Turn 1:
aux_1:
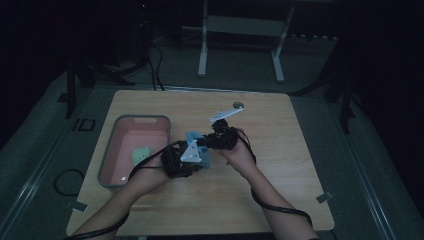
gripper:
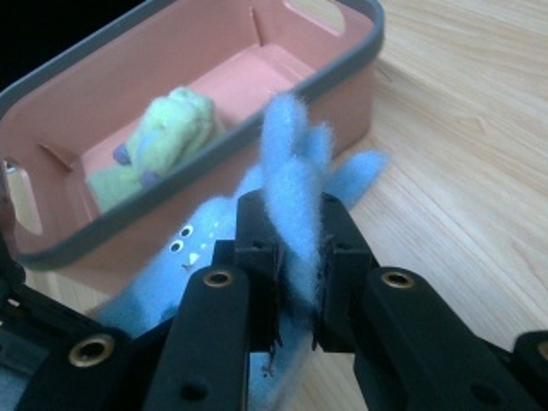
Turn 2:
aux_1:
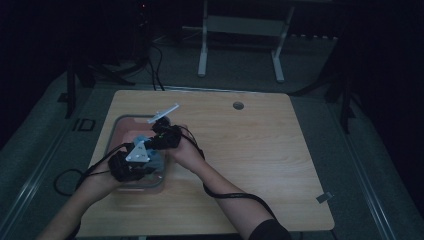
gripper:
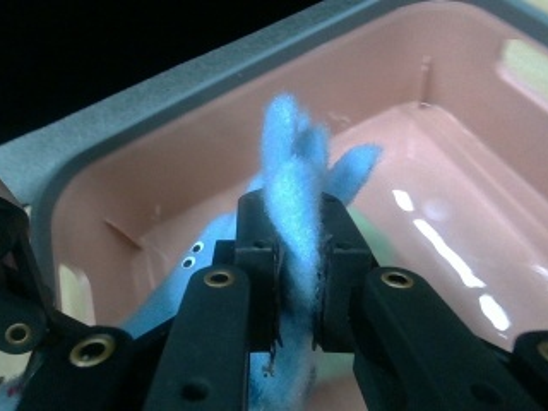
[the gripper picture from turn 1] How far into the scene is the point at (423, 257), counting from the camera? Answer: Roughly 9.1 inches.
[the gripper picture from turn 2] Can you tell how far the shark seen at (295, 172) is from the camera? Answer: Roughly 3.5 inches.
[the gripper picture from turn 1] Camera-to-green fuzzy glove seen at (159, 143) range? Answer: Roughly 10.3 inches.
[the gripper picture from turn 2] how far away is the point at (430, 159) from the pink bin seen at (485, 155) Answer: Roughly 1.3 inches.
